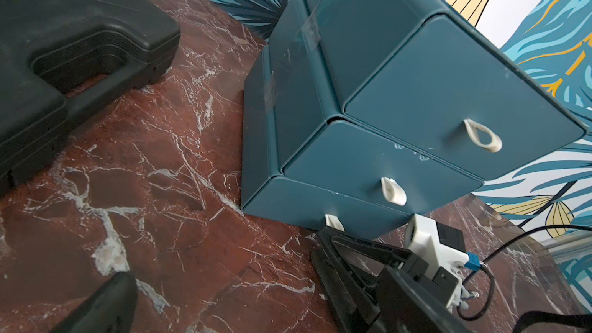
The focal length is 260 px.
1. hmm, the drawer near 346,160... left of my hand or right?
right
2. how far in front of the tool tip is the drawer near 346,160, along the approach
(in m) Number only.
0.105
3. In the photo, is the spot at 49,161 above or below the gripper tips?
above
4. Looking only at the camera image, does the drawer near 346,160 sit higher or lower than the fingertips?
higher
